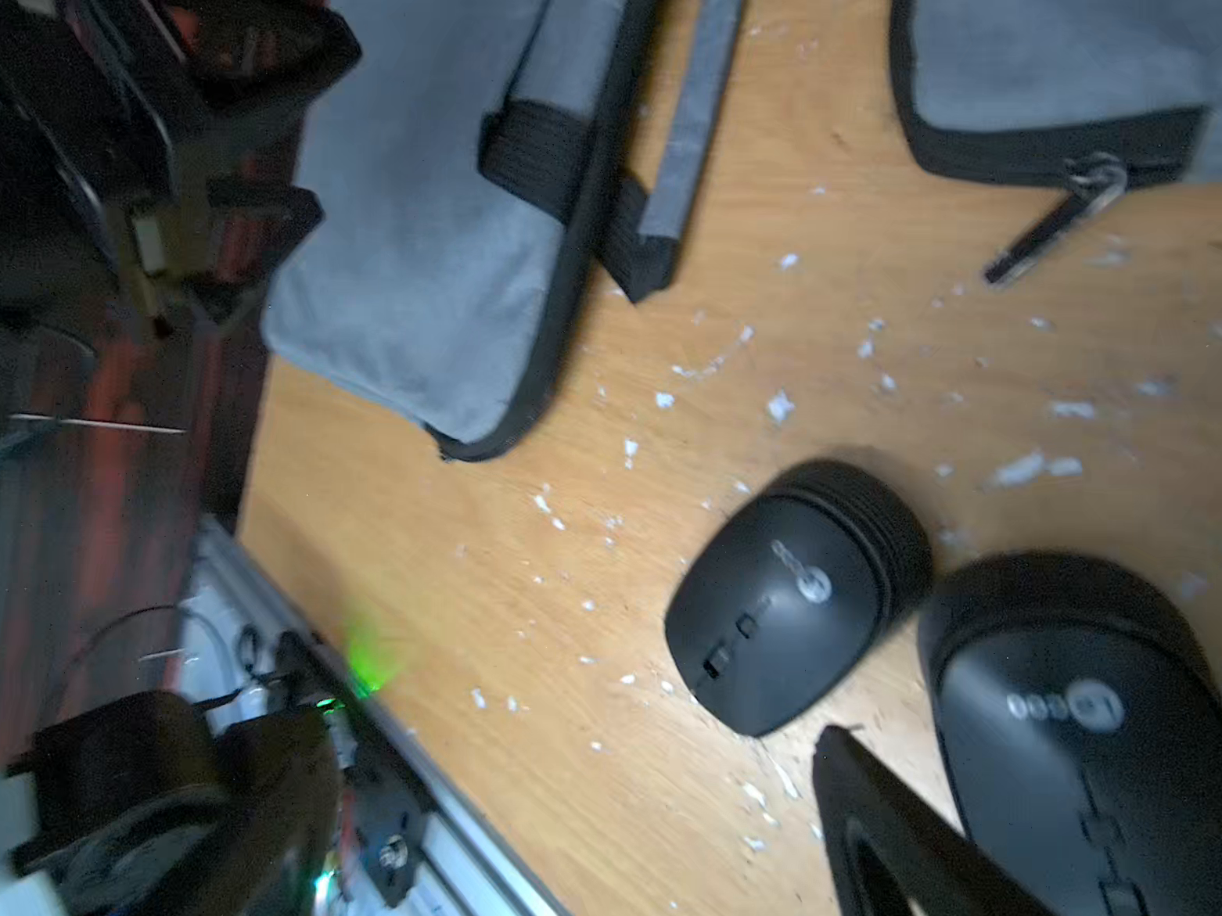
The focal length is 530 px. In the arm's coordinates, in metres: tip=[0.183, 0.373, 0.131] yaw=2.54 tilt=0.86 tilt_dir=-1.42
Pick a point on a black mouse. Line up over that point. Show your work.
Black mouse: pixel (809, 572)
Where the gripper would land: (745, 660)
Error right in the picture ≈ 0.022 m
Error up in the picture ≈ 0.028 m
Picture right, in the arm's axes = (cos(yaw), sin(yaw)) = (cos(2.54), sin(2.54)) = (-0.824, 0.566)
Picture up, in the arm's axes = (-sin(yaw), cos(yaw)) = (-0.566, -0.824)
Move = error right · picture right + error up · picture up = 0.022 · (-0.824, 0.566) + 0.028 · (-0.566, -0.824) = (-0.034, -0.011) m
New position = tip + move = (0.183, 0.373) + (-0.034, -0.011) = (0.149, 0.362) m
Distance to move = √((-0.034)² + (-0.011)²) = 0.036 m
Lined up before the move (within 0.02 m)? 0.036 ≥ 0.02, so no
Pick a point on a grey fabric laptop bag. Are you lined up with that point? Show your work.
Grey fabric laptop bag: pixel (465, 142)
Where the gripper would land: (745, 660)
Error right in the picture ≈ -0.129 m
Error up in the picture ≈ 0.221 m
Picture right, in the arm's axes = (cos(yaw), sin(yaw)) = (cos(2.54), sin(2.54)) = (-0.824, 0.566)
Picture up, in the arm's axes = (-sin(yaw), cos(yaw)) = (-0.566, -0.824)
Move = error right · picture right + error up · picture up = -0.129 · (-0.824, 0.566) + 0.221 · (-0.566, -0.824) = (-0.019, -0.255) m
New position = tip + move = (0.183, 0.373) + (-0.019, -0.255) = (0.164, 0.118) m
Distance to move = √((-0.019)² + (-0.255)²) = 0.256 m
Lined up (within 0.02 m)? 0.256 ≥ 0.02, so no
